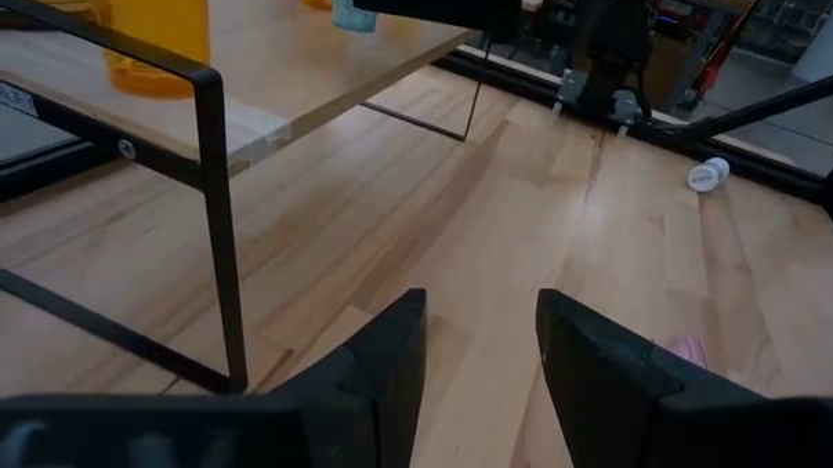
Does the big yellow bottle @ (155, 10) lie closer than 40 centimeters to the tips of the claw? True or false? true
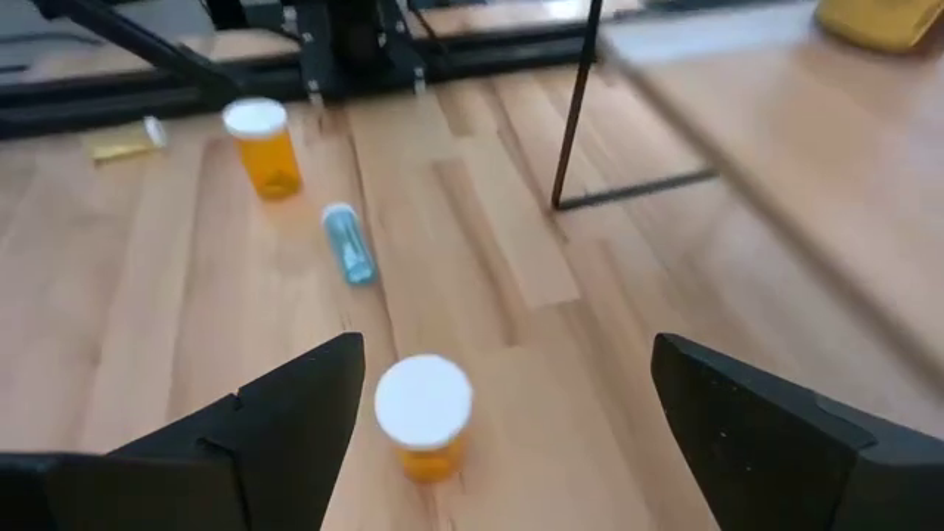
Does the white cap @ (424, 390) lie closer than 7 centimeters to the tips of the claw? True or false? false
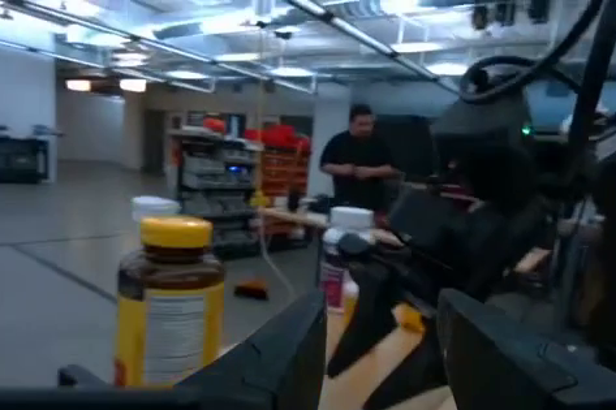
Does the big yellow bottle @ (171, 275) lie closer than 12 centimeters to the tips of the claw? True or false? false
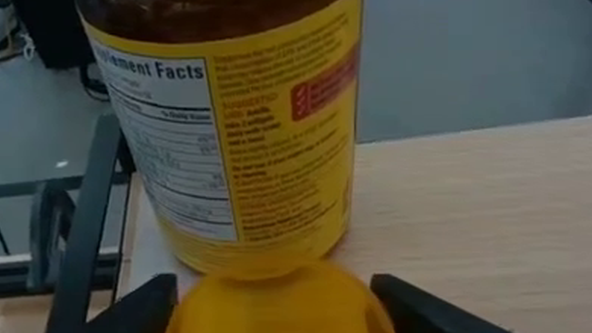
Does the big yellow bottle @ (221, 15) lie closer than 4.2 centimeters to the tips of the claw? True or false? false
